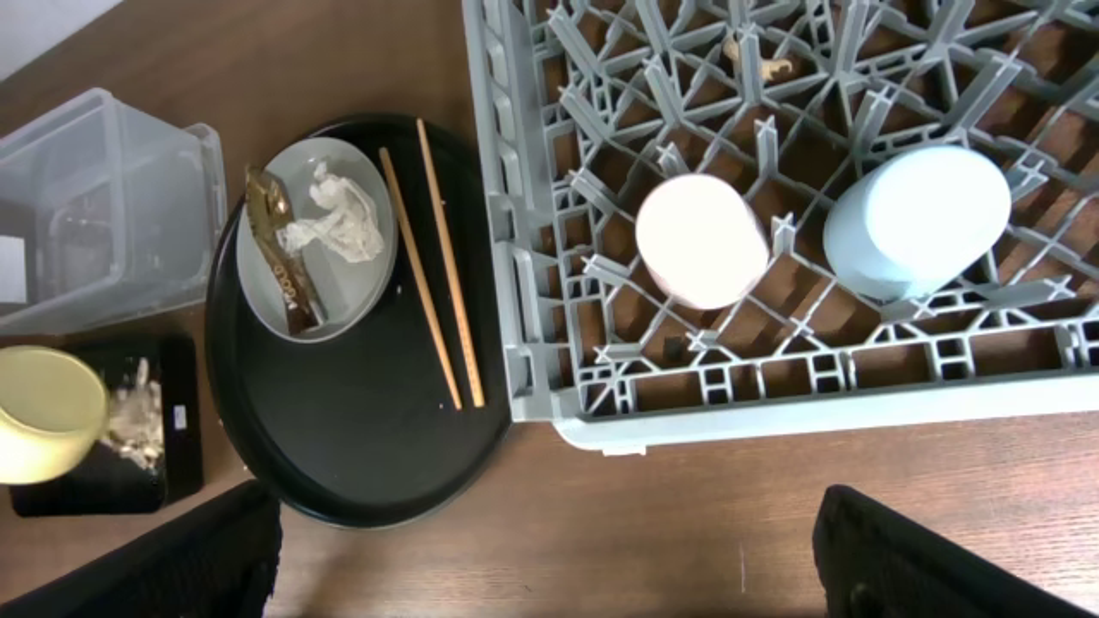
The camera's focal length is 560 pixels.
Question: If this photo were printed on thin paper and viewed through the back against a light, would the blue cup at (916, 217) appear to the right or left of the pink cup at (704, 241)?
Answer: left

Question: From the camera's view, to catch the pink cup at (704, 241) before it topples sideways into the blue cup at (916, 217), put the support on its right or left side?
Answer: right

